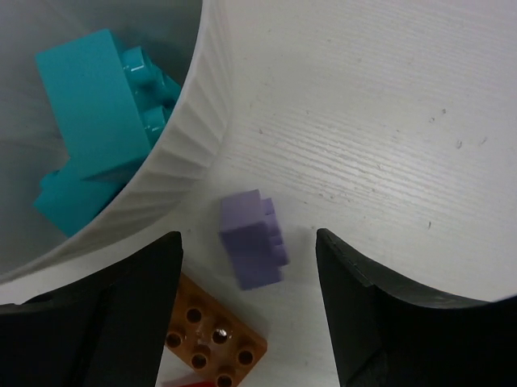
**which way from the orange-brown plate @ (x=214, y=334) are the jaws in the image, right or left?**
Right.

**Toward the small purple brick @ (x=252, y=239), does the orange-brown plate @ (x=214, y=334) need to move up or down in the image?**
Up.

